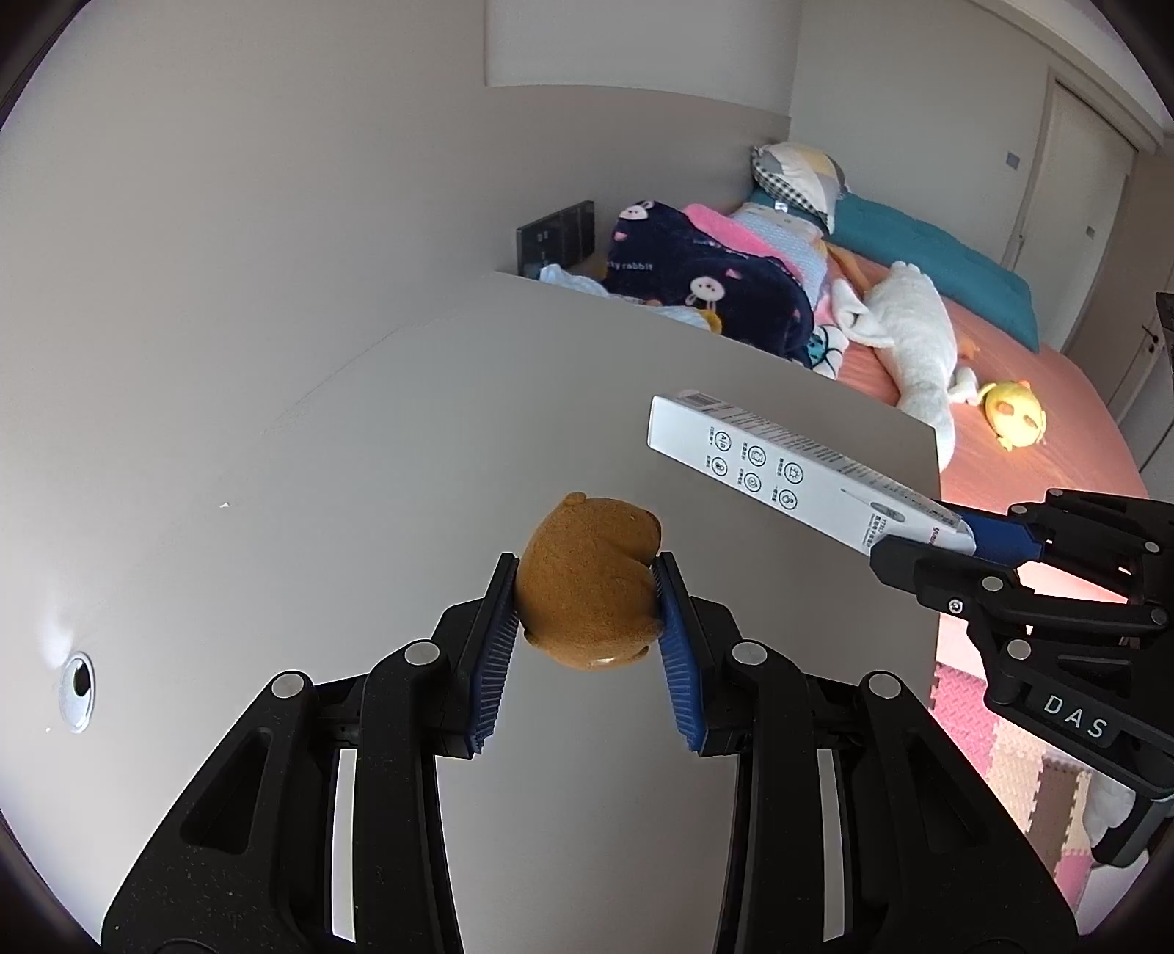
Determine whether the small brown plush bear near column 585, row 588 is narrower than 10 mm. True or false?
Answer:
False.
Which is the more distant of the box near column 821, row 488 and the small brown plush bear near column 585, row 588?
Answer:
The box.
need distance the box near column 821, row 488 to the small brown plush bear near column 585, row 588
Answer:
3.8 in.
